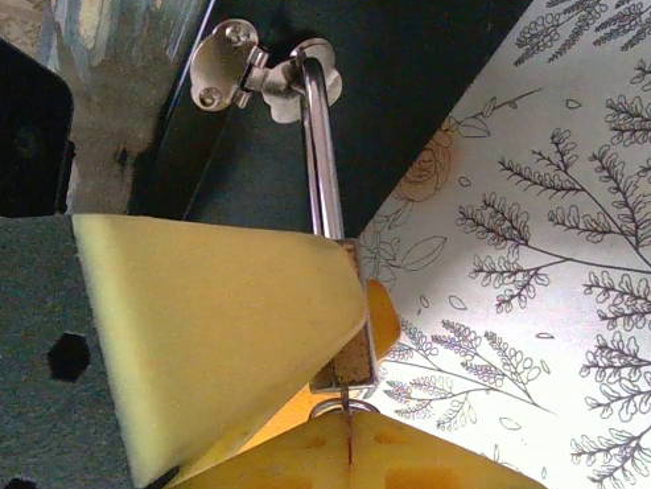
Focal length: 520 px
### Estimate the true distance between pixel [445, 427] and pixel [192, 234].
119 mm.

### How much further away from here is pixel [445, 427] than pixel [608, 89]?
36 mm.

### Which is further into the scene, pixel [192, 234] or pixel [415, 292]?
Pixel [415, 292].

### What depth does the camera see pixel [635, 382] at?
116 mm.

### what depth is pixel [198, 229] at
70 mm.

